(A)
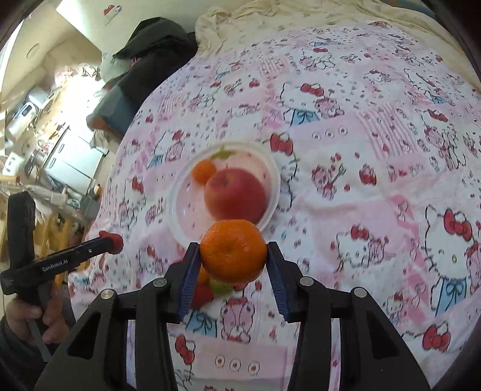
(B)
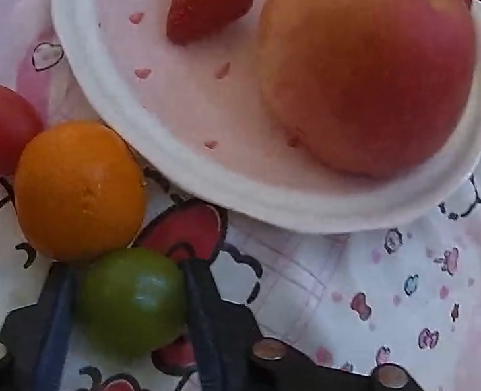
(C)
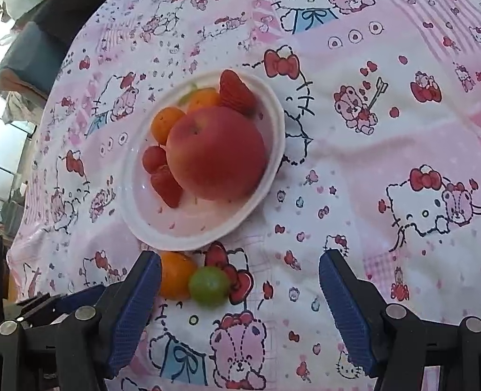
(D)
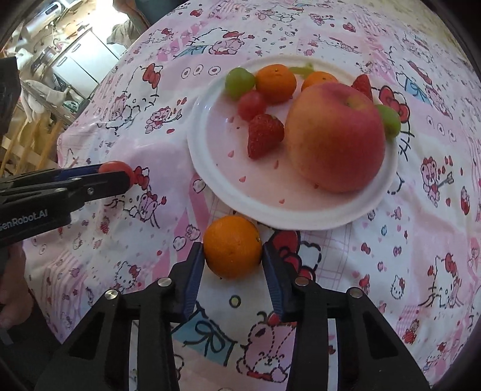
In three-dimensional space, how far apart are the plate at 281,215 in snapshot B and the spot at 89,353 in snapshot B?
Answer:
7.2cm.
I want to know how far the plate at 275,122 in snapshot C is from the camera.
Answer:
24.7cm.
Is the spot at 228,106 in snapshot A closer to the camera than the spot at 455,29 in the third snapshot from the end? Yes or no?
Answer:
No.
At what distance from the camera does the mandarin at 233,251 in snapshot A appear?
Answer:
10.2cm.
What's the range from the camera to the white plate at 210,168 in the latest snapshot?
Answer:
15.0cm.
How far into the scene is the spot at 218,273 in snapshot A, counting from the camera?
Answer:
10.3cm.
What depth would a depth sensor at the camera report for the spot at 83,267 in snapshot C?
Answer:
30.4cm.
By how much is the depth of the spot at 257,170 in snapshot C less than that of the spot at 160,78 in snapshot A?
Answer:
52.7cm.
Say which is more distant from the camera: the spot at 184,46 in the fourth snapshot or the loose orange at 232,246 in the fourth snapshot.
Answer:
The spot at 184,46 in the fourth snapshot.
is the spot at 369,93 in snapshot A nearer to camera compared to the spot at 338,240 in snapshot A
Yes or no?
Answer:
No.
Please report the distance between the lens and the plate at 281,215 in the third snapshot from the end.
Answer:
12.7cm.
